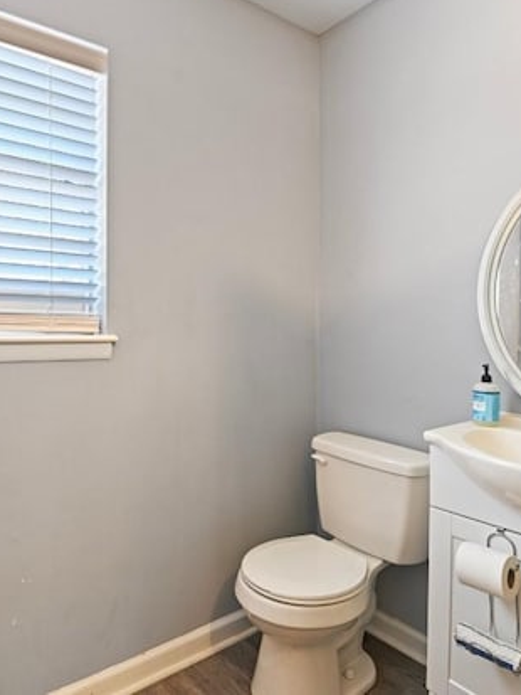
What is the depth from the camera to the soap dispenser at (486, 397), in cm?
149.4
